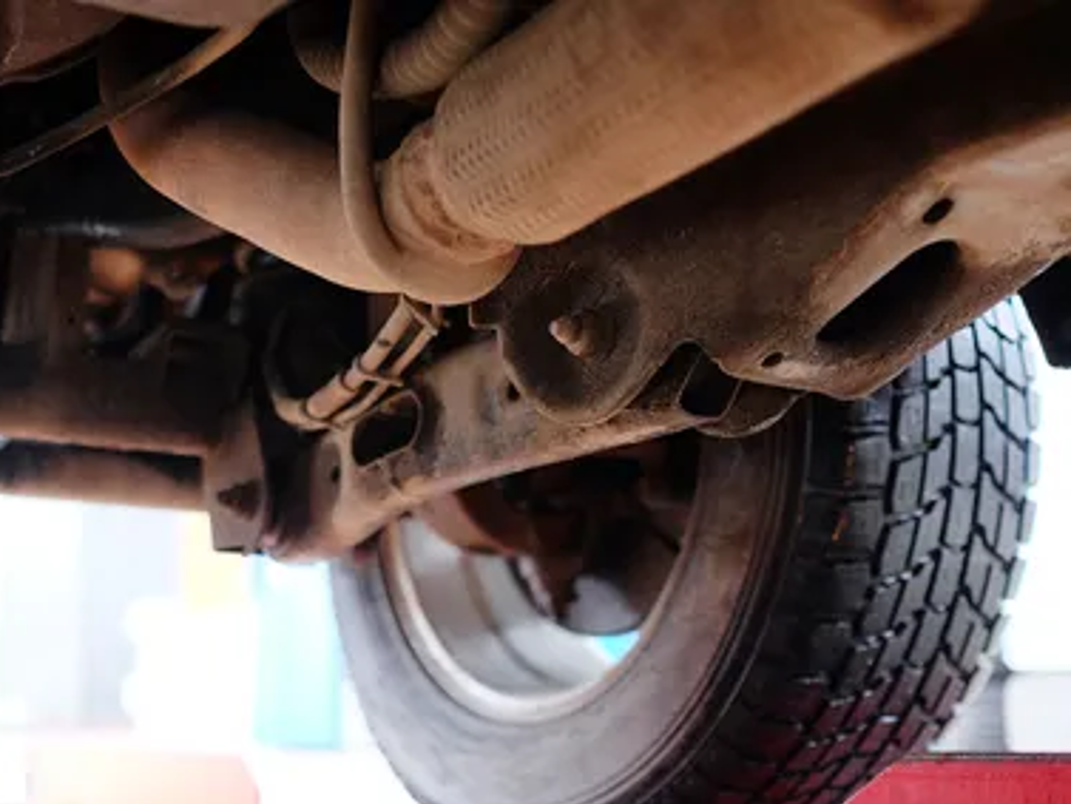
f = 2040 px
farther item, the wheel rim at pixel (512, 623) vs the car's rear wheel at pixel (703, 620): The wheel rim.
